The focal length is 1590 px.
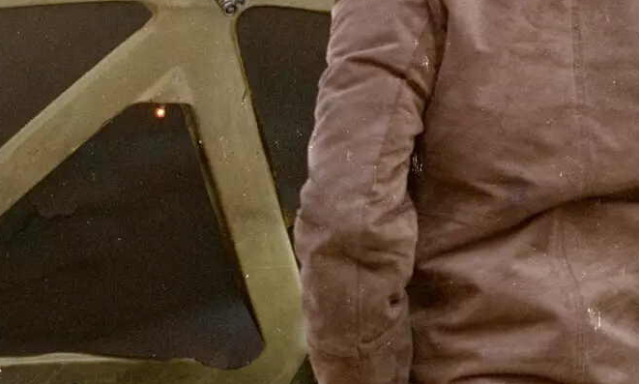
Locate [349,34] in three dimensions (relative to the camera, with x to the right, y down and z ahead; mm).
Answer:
(37, -201, 2036)

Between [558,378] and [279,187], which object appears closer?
[558,378]

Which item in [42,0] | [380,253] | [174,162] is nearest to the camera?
[380,253]

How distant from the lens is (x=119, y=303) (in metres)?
3.49

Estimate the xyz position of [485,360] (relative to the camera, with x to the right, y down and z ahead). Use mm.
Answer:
(205, 209, 1999)

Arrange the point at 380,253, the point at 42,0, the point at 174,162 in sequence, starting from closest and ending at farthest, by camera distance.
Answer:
1. the point at 380,253
2. the point at 42,0
3. the point at 174,162

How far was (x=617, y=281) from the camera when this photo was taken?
81.3 inches

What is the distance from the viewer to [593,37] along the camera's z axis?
208cm

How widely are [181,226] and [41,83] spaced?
1.87 ft

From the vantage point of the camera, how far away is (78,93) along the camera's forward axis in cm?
295

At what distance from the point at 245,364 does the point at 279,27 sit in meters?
0.95

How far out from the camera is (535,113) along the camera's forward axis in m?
2.02

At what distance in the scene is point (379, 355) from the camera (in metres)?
1.99

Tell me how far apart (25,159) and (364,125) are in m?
1.23

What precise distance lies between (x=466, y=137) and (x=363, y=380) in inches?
13.0

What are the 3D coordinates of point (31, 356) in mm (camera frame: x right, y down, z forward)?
(-636, 364, 3468)

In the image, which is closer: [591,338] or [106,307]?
[591,338]

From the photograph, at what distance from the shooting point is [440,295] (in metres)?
2.06

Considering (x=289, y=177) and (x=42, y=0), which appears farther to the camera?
(x=289, y=177)

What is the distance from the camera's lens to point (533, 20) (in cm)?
204

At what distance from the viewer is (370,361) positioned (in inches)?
78.4

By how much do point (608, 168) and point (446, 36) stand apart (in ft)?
0.87

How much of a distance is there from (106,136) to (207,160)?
0.73ft
